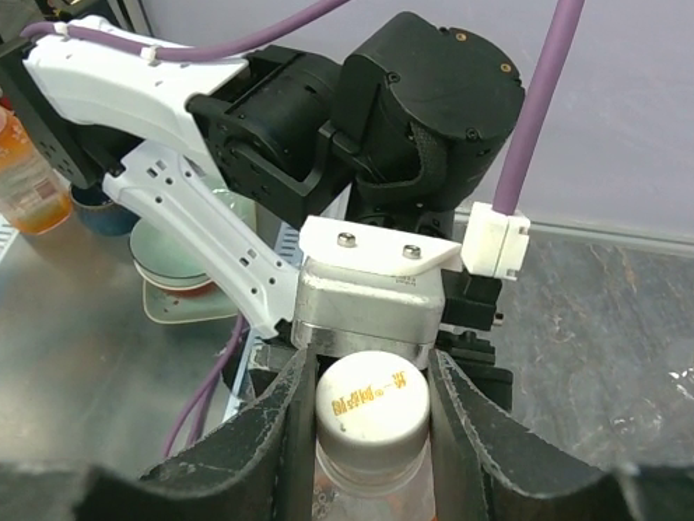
| measured depth of point (70, 297) | 68.8cm. |
| camera-nearest of point (579, 6) and point (333, 114) | Point (579, 6). |
| camera depth of point (270, 118) | 28.0cm. |
